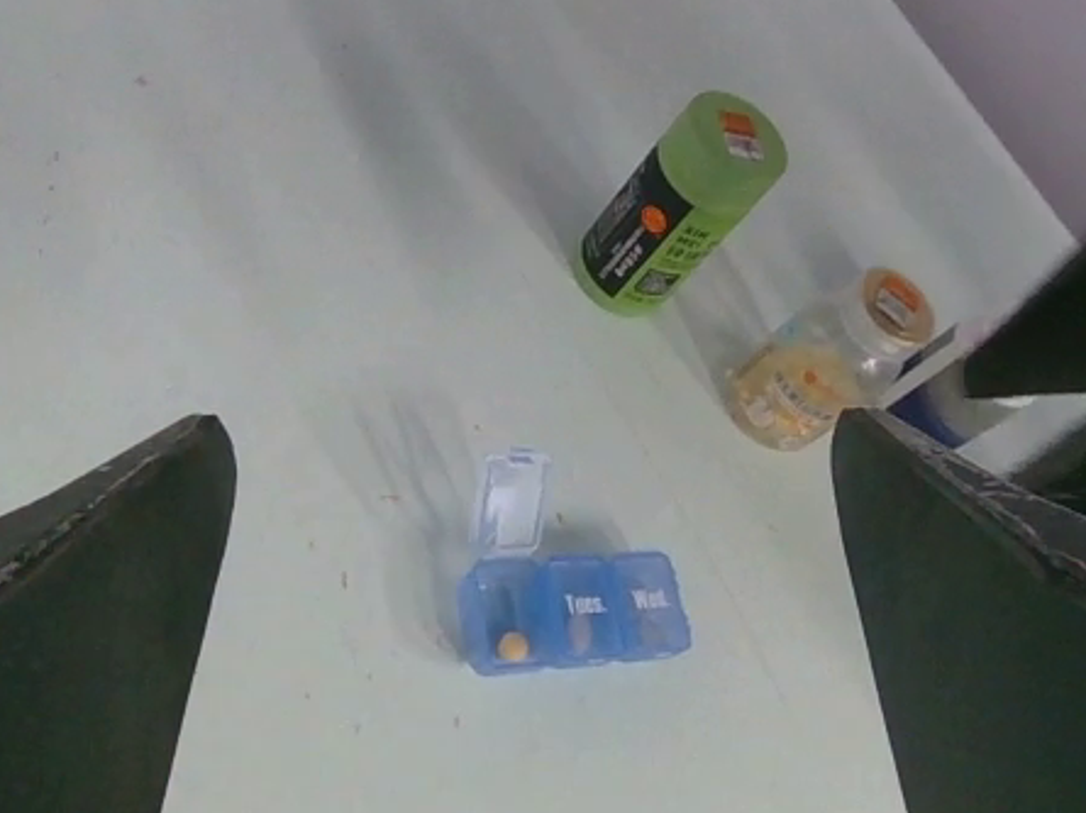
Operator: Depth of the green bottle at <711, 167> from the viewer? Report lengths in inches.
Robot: About 16.7 in.
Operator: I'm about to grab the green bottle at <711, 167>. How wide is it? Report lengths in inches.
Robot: About 1.8 in.
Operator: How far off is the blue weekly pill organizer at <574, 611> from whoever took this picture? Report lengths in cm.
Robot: About 37.8 cm.
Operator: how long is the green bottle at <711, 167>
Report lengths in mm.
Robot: About 114 mm.
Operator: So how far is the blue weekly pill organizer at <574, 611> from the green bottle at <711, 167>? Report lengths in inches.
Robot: About 7.2 in.
